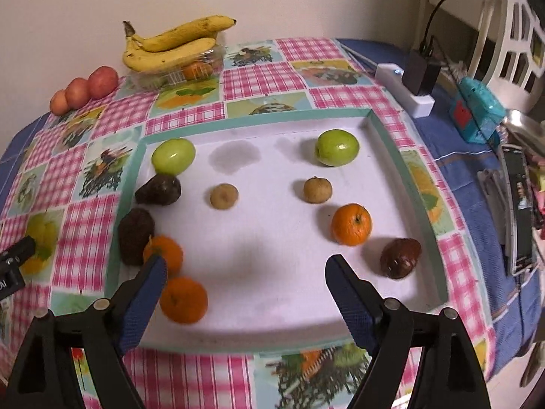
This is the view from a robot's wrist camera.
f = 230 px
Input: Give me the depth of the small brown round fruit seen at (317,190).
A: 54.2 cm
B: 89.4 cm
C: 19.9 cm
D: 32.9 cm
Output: C
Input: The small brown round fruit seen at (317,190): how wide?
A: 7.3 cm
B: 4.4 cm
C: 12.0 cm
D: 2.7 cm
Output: D
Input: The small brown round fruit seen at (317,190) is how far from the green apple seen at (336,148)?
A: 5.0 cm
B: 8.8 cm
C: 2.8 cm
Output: A
